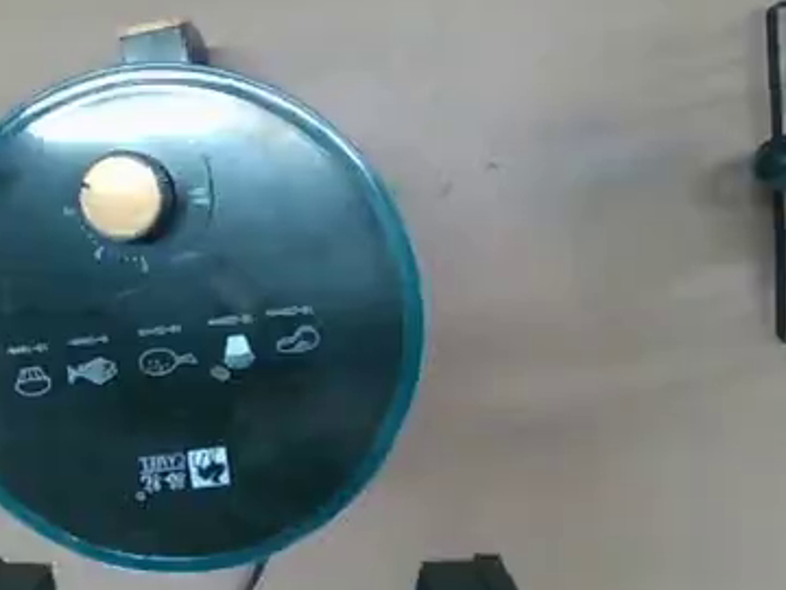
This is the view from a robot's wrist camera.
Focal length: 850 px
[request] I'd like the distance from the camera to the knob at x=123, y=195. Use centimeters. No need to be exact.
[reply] 32 centimeters
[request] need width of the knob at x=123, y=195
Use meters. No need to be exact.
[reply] 0.03 meters
